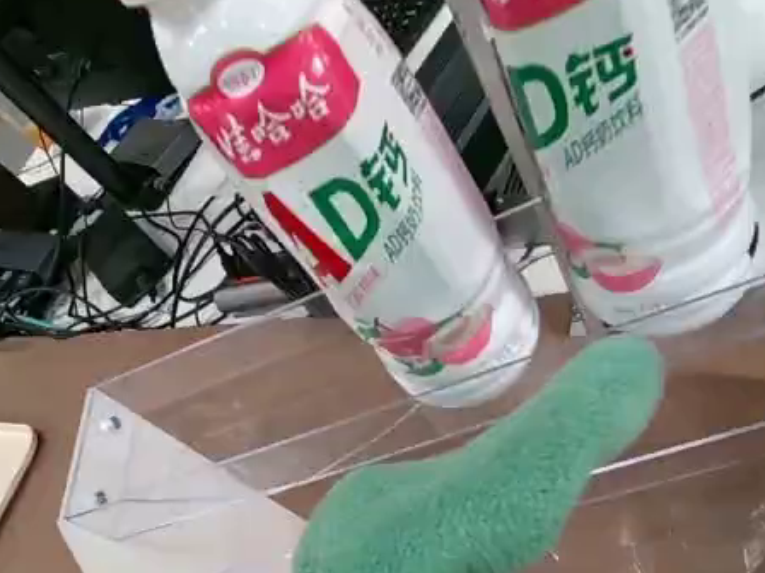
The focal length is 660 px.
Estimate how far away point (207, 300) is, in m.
0.73
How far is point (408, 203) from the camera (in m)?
0.19
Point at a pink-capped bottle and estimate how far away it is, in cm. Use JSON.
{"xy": [309, 108], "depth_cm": 16.1}
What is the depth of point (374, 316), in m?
0.22
